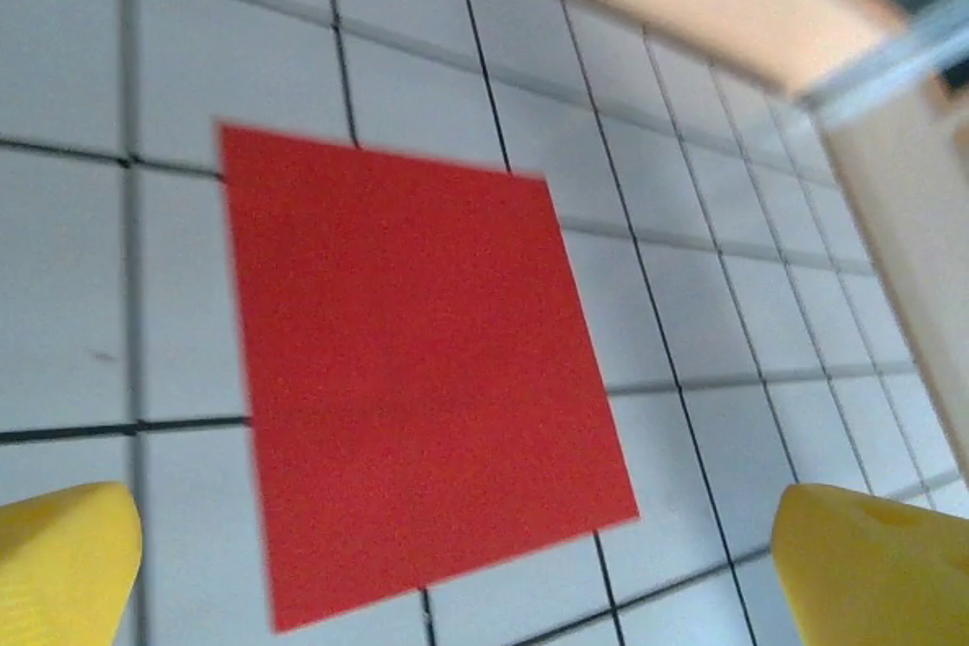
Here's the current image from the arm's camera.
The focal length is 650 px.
Along the line the hand is pointing, how far ahead of the fingertips does the red paper seen at 434,431 lie? A rough figure will do.
0.15 m.

